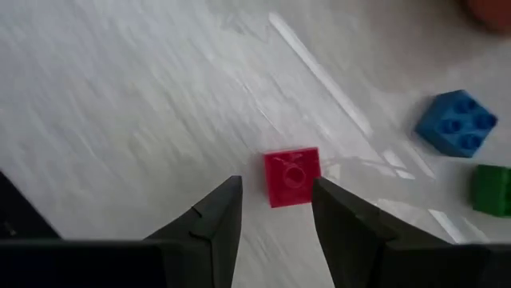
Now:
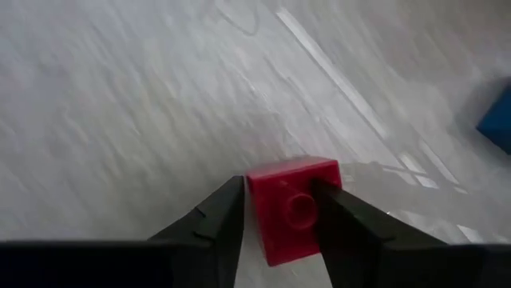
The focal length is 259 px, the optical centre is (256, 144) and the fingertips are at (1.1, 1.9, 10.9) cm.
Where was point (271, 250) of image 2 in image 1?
[272, 197]
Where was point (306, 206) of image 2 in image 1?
[299, 175]
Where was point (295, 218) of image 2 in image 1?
[290, 181]
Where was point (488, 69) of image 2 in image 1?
[423, 87]
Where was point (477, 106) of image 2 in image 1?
[414, 114]
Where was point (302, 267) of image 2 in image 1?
[296, 214]
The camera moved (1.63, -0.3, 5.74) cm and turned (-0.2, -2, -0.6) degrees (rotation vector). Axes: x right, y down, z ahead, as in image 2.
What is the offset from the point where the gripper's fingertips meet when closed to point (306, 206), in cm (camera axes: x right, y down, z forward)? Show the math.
Same point in image 1: (299, 175)
Lens distortion: small
Without the rotation = (299, 175) rotated by (0.2, 2, 0.6) degrees = (308, 175)
Parallax in y = 175 - 206 = -31 px
Pixels from centre = 175 - 144 = 31 px
Depth = (focal length * move down - pixels from centre * move ahead) / parallax = (259 * (-0.3) - 31 * 5.74) / (-31) = (-77.7 - 177.94) / (-31) = -255.64 / (-31) = 8.2 cm
Right of the camera = (x - centre x) * depth / focal length = (306 - 256) * 8.2 / 259 = 1.6 cm
Down from the camera = (y - centre y) * depth / focal length = (206 - 144) * 8.2 / 259 = 2.0 cm
Offset = (right, down, depth) - fingertips = (1.6, 2.0, 8.2) - (1.1, 1.9, 10.9) = (0.5, 0.1, -2.7) cm
If I closed now, would that point be between the fingertips? maybe
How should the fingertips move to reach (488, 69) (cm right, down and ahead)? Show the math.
Same point in image 1: (423, 87)
Lens distortion: small
Without the rotation = (423, 87) rotated by (0.2, 2, 0.6) degrees = (437, 87)
Parallax in x = 437 - 488 = -51 px
Pixels from centre = 437 - 256 = 181 px
Depth = (focal length * move right - pixels from centre * move ahead) / parallax = (259 * 1.63 - 181 * 5.74) / (-51) = (422.17 - 1038.94) / (-51) = -616.77 / (-51) = 12.1 cm
Right of the camera ~ 11.0 cm
Down from the camera ~ -3.6 cm
Offset = (right, down, depth) - fingertips = (11.0, -3.6, 12.1) - (1.1, 1.9, 10.9) = (9.9, -5.5, 1.2) cm
If I closed now, would that point be between the fingertips? no
